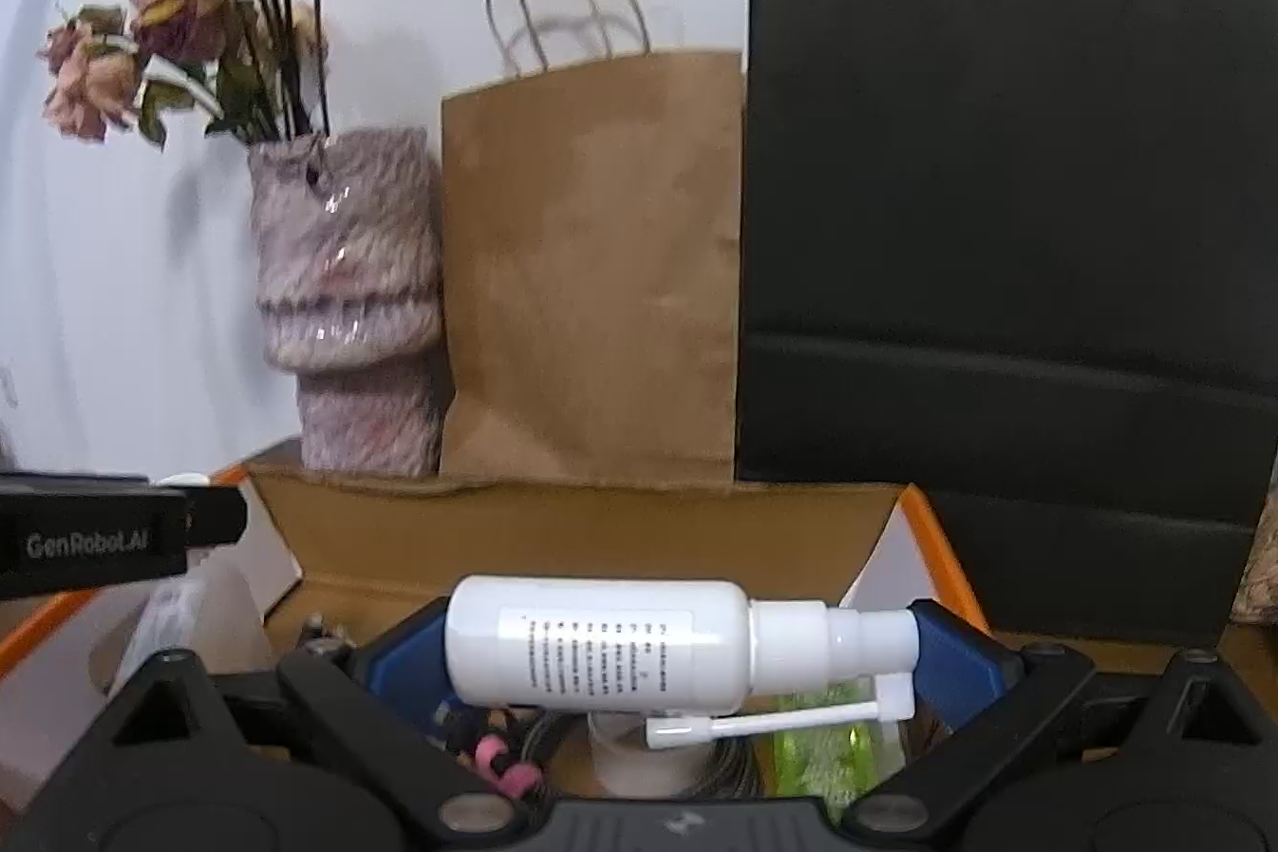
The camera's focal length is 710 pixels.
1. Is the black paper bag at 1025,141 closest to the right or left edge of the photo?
right
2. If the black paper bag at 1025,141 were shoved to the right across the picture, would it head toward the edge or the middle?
the edge
